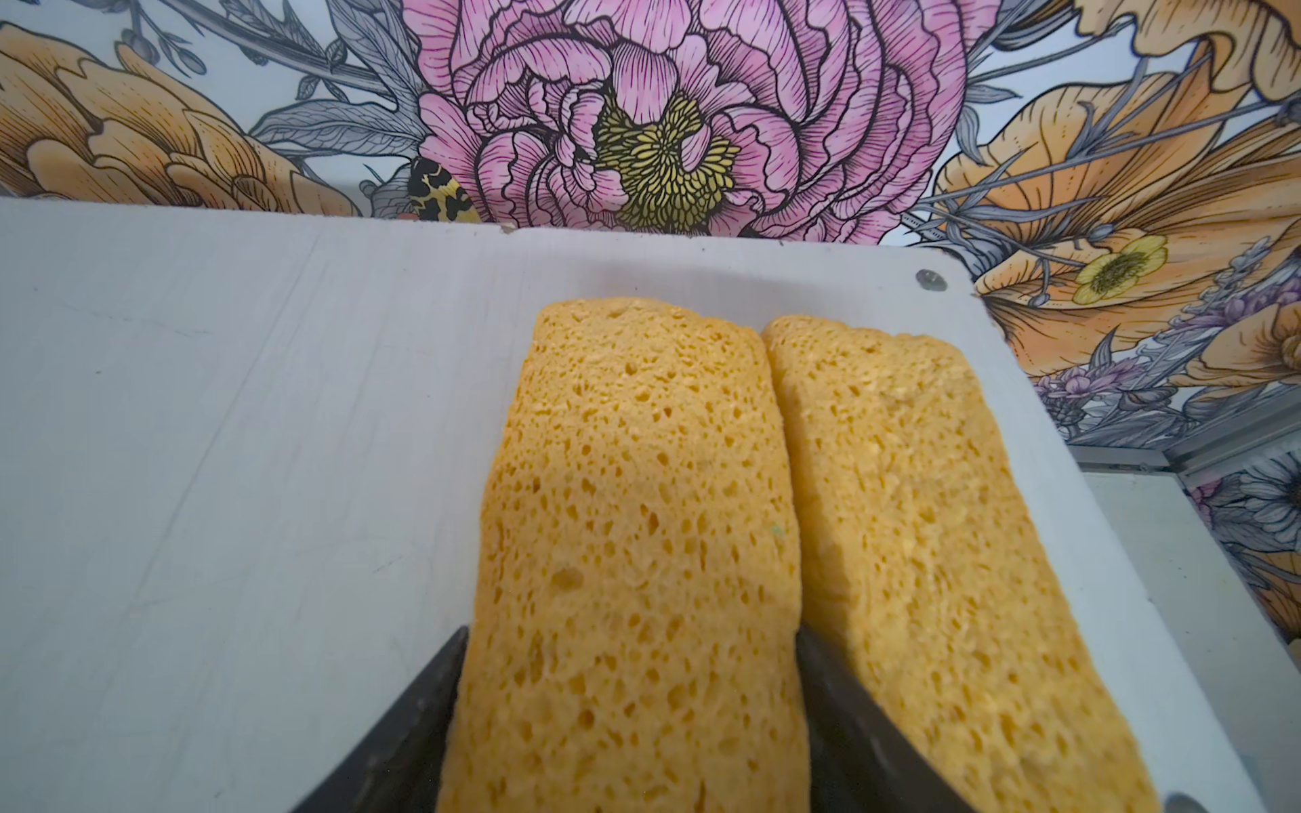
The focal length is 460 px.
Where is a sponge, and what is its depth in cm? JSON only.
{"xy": [630, 701], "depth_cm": 6.8}
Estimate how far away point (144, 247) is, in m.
0.167
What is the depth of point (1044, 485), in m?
0.141
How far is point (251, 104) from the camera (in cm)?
28.3
